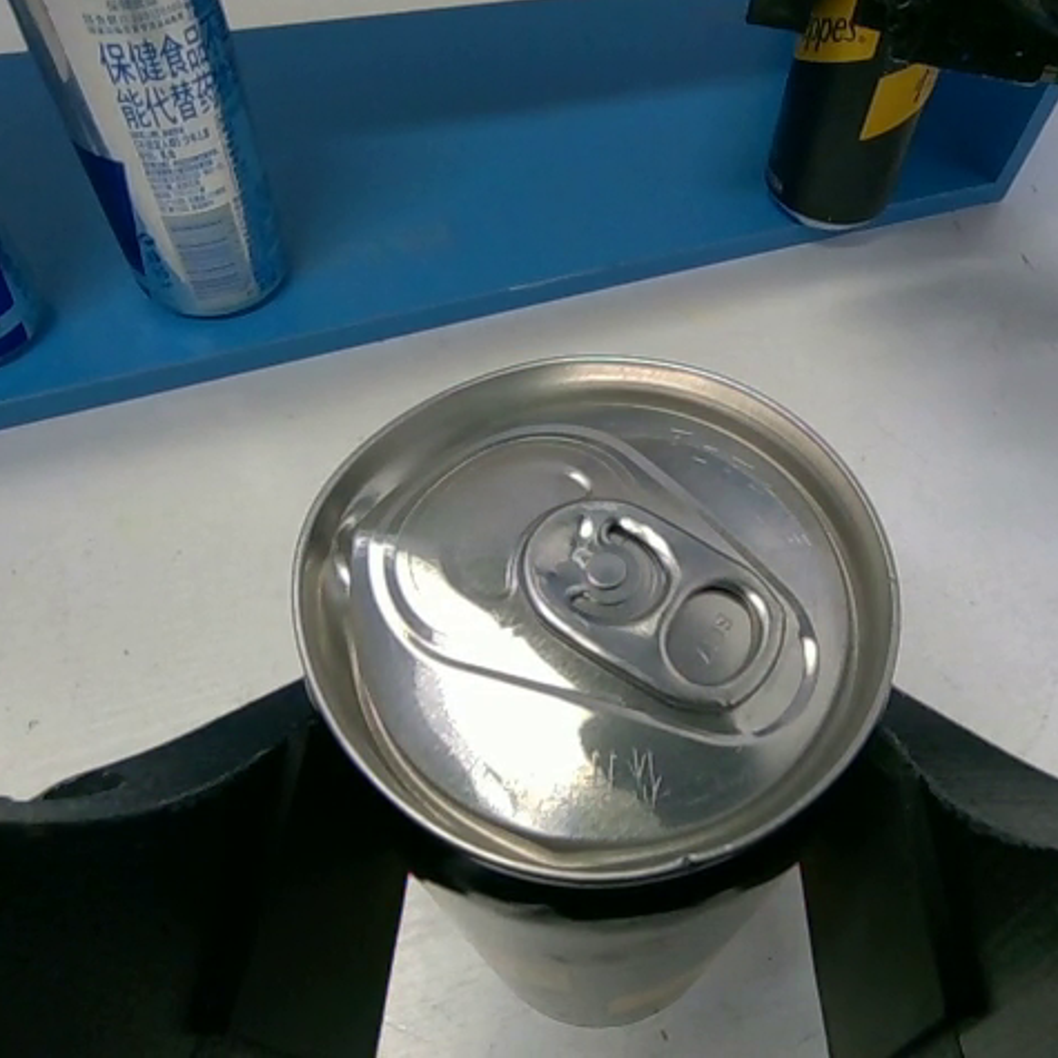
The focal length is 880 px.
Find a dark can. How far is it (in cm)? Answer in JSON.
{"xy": [854, 101], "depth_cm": 32.3}
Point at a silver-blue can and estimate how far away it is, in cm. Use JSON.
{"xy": [134, 61], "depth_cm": 23.2}
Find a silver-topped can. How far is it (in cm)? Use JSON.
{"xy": [600, 613], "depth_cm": 7.7}
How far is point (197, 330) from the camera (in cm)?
31.5
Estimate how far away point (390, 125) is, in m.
0.391
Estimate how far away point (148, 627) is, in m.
0.265
